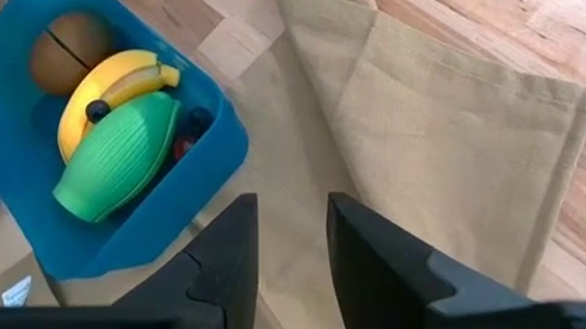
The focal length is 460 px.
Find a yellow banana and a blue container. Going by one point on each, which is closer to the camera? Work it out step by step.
Yellow banana: at (128, 76), depth ≈ 29.4 cm
Blue container: at (3, 114), depth ≈ 32.5 cm
Compare the depths: 29.4 < 32.5
Answer: yellow banana
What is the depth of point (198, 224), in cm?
28.0
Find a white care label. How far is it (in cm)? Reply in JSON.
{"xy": [16, 294], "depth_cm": 30.4}
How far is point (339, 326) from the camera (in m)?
0.240
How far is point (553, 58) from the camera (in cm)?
24.8
